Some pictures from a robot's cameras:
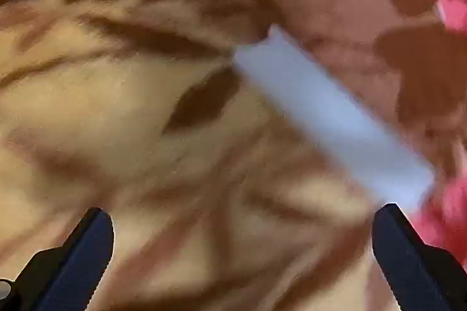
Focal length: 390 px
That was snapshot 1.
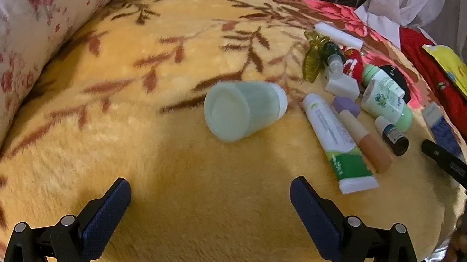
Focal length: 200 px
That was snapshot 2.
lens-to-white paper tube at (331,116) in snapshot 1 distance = 17.9 centimetres
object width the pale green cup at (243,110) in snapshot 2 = 4.0 centimetres
